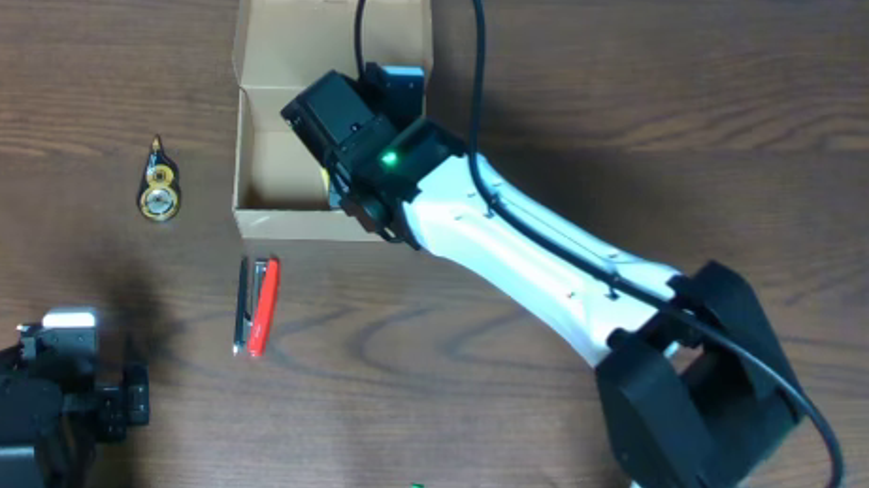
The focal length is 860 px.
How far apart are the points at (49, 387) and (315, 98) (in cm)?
28.8
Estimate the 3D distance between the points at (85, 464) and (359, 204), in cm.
31.0
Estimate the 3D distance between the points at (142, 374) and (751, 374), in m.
0.494
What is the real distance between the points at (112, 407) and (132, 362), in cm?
4.2
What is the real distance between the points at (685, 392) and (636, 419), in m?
0.028
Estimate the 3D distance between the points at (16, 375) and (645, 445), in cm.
50.8
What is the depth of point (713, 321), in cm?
48.1
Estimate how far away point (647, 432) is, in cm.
44.1
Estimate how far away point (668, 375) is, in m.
0.434
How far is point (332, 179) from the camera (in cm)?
77.4
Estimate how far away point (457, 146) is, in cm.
58.2
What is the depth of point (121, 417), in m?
0.745
